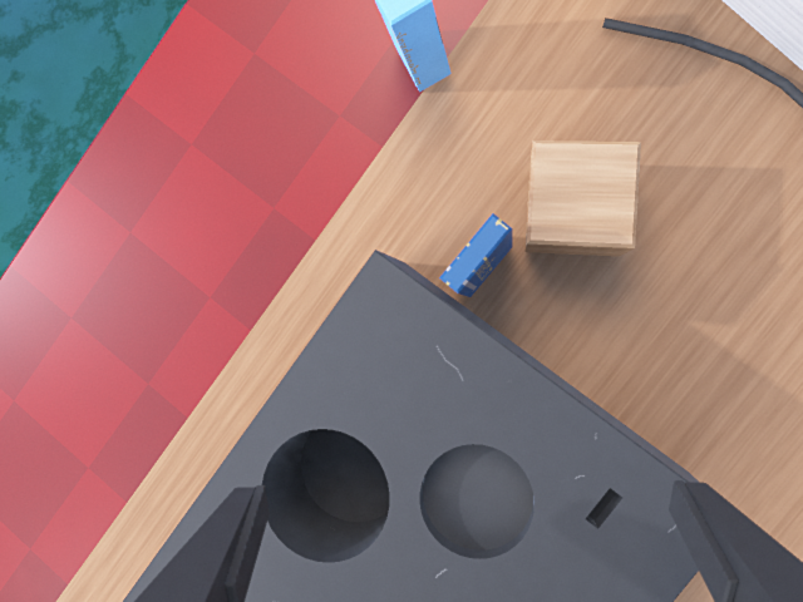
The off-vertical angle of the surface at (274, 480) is 0 deg.
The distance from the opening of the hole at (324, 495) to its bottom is 3.7 centimeters.
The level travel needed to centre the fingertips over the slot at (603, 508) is 3.7 centimeters.
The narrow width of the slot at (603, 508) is 0.4 centimeters.
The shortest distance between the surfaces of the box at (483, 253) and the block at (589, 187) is 0.5 centimeters.
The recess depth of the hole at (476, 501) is 0.7 centimeters.
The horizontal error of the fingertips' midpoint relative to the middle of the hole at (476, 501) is 1.2 centimeters.
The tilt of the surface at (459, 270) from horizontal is 1 deg.
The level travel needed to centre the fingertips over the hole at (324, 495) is 4.7 centimeters.
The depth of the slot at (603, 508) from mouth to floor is 0.7 centimeters.
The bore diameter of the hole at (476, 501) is 3.3 centimeters.
